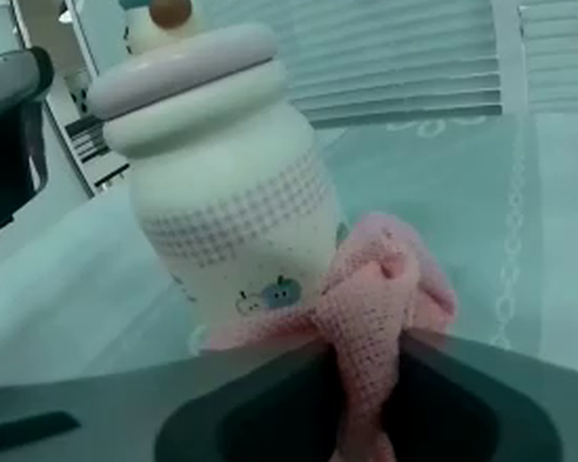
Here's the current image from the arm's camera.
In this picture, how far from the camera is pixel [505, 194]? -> About 22.4cm
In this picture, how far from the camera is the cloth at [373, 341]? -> About 9.3cm
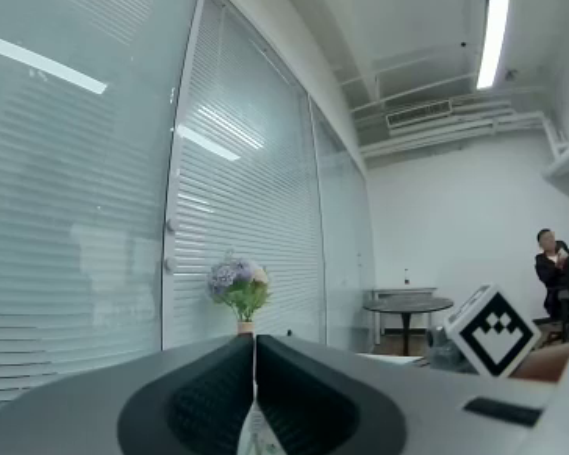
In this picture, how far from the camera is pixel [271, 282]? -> About 94.3cm
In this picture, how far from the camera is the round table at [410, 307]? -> About 193.0cm
